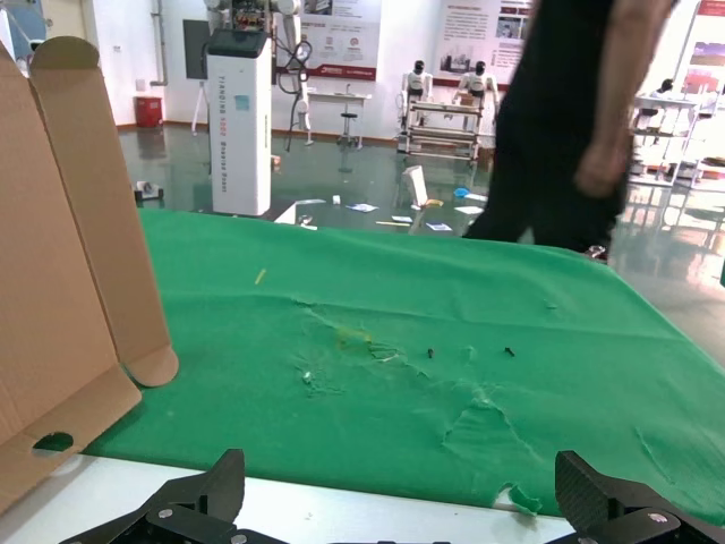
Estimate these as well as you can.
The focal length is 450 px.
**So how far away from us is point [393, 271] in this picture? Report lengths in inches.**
26.6

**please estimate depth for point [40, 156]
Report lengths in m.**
0.314

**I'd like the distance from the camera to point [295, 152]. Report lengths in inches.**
232.4

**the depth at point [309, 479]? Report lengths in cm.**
30.7

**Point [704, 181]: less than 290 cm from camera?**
No

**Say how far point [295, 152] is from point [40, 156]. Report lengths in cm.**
583.8

